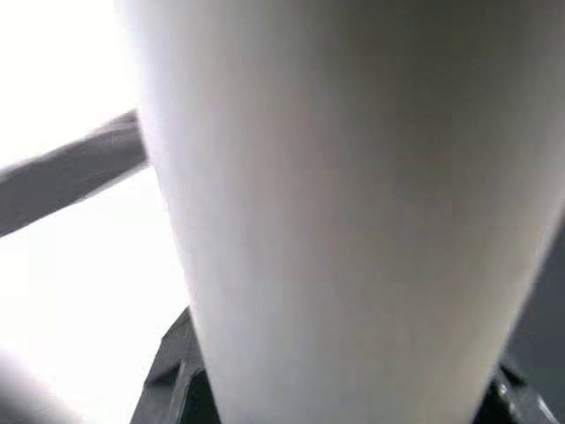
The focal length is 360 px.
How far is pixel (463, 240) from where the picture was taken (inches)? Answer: The range from the camera to pixel (463, 240) is 1.8 inches.
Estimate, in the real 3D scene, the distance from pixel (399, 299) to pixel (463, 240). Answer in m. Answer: The distance separating pixel (399, 299) and pixel (463, 240) is roughly 0.011 meters.
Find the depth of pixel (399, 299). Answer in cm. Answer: The range from the camera to pixel (399, 299) is 4.6 centimeters.
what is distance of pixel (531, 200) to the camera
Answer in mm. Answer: From where the picture was taken, pixel (531, 200) is about 45 millimeters away.
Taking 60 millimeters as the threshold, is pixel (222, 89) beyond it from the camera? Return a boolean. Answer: False
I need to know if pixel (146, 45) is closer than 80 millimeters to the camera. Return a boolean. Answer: True
